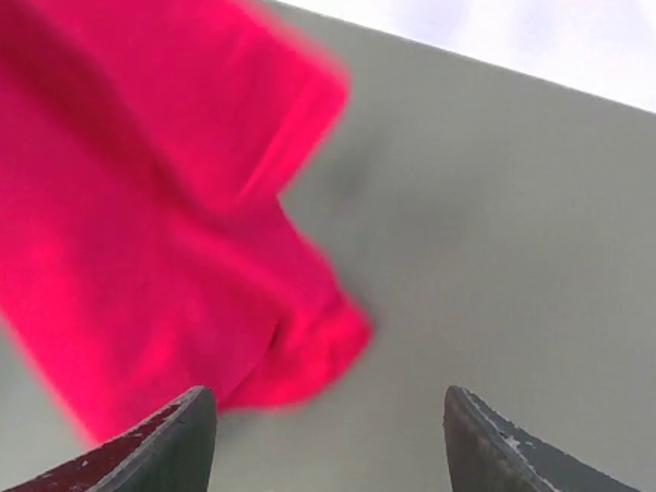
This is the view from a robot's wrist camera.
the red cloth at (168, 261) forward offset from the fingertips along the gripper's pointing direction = 150 millimetres
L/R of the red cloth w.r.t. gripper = left
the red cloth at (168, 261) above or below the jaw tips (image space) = above
